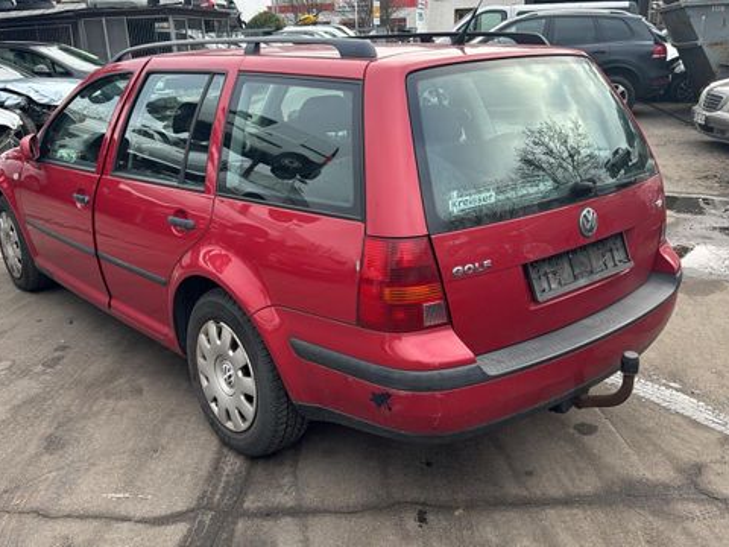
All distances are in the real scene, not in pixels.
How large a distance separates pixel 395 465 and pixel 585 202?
1294 millimetres

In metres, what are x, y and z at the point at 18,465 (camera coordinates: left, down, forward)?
(1.45, 0.81, 3.01)

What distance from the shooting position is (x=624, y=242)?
2.93 metres

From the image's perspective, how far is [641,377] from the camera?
3.67 metres

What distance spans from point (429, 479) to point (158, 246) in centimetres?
153

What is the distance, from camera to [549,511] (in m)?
2.67

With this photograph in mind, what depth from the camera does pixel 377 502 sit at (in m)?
2.74

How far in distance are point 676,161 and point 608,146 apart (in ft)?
22.1

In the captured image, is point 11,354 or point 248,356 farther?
point 11,354

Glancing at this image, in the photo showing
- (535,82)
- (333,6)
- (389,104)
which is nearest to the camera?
(389,104)

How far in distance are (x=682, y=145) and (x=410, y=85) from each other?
8.79 meters

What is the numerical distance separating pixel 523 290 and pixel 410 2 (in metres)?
44.5

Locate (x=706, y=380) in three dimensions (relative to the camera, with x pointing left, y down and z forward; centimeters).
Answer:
(-172, 54, 363)

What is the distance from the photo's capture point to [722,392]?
11.5ft

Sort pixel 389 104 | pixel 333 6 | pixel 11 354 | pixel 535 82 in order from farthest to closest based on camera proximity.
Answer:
pixel 333 6 → pixel 11 354 → pixel 535 82 → pixel 389 104

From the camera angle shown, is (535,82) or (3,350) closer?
(535,82)

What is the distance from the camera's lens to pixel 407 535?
8.39ft

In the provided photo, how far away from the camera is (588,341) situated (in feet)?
8.68

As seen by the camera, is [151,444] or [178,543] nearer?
[178,543]

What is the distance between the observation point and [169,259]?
3116 millimetres

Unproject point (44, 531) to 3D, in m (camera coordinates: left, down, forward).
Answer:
(1.17, 0.94, 2.62)

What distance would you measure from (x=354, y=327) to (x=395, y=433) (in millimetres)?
390

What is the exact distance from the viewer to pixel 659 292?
3.08 meters
